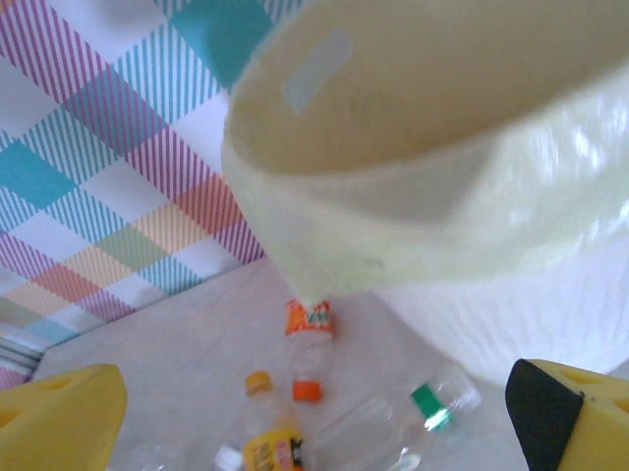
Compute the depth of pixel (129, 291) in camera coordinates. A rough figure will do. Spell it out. seventy-one centimetres
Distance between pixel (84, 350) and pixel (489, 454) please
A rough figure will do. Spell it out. seventy-five centimetres
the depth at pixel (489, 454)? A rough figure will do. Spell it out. thirty-two centimetres
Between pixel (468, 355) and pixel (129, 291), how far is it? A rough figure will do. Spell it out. sixty-two centimetres
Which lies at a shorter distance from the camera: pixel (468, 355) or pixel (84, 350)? pixel (468, 355)
